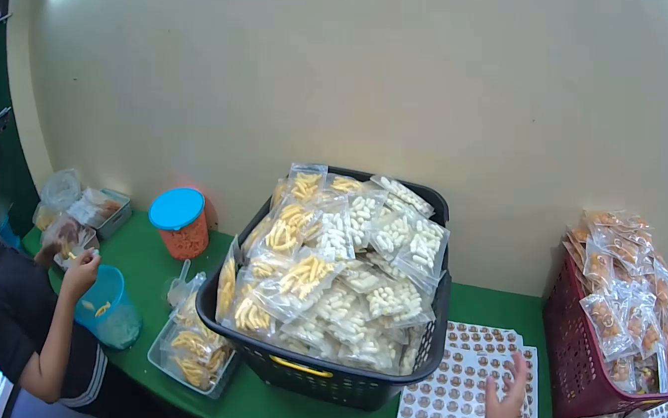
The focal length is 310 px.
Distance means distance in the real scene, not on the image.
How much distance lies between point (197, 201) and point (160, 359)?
0.515 m

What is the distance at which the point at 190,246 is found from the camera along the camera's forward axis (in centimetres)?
103.3

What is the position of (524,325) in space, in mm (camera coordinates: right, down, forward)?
(625, 379, 813)

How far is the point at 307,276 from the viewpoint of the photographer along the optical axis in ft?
1.744

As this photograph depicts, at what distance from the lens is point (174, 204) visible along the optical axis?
0.952 meters

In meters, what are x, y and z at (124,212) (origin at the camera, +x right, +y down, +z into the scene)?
(-0.981, -0.010, 1.175)

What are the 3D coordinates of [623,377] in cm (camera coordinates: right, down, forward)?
(67.7, 39.1, 38.7)

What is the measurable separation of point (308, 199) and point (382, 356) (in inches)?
15.02

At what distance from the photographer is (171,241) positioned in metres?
0.967

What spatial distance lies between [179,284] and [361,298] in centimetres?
65.3

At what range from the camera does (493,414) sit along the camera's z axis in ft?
1.066

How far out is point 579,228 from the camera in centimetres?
69.1

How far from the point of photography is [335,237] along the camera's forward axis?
62.8 cm

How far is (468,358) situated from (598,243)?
0.500 m

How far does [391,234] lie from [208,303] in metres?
0.385

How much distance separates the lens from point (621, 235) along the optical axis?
57.2 centimetres

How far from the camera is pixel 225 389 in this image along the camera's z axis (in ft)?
2.175
